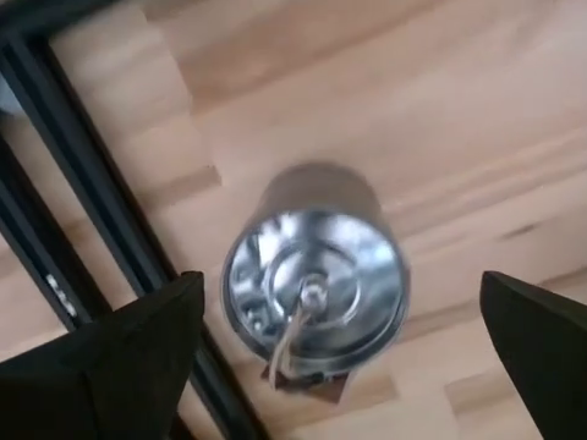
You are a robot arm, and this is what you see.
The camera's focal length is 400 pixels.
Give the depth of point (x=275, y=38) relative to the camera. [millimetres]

Roughly 210 millimetres.

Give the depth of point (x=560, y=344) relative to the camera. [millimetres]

Roughly 74 millimetres.

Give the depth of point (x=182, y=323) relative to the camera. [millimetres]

Roughly 92 millimetres.

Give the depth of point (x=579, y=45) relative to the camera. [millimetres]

Roughly 199 millimetres.

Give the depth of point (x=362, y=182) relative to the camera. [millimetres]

Roughly 227 millimetres.

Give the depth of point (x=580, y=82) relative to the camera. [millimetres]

Roughly 204 millimetres.

